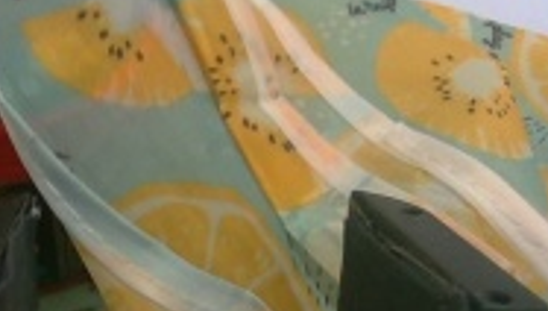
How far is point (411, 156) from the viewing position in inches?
5.44

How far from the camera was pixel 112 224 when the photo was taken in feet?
0.299

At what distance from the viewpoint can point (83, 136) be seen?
94 mm

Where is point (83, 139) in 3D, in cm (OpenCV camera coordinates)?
(-2.9, -0.3, 9.4)

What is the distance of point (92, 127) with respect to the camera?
95 millimetres

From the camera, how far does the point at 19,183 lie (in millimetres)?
90

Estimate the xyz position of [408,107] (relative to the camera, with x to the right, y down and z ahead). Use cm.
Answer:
(3.1, -1.1, 16.5)

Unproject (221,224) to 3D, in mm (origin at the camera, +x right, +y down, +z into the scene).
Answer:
(-9, 11, 102)

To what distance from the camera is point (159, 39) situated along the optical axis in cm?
10.9

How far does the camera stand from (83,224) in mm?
90

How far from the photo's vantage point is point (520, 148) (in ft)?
0.540

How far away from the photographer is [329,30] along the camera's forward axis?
17.9 cm
